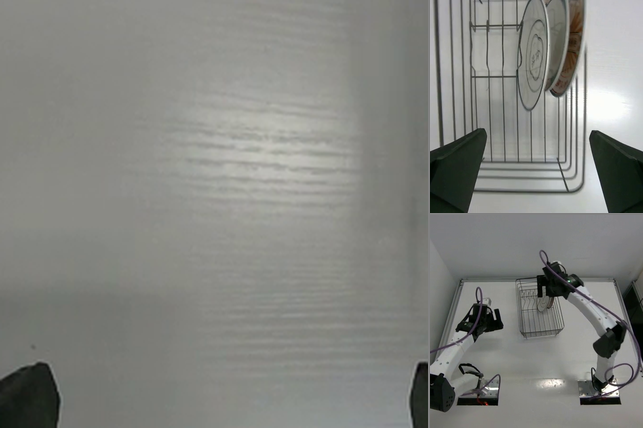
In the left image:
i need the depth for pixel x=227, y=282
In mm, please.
284 millimetres.

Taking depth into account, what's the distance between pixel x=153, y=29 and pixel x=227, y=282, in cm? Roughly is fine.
That's roughly 10 centimetres.

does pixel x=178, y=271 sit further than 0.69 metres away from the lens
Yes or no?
No

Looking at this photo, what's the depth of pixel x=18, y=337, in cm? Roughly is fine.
About 27 centimetres from the camera.

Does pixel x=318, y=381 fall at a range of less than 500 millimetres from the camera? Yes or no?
Yes

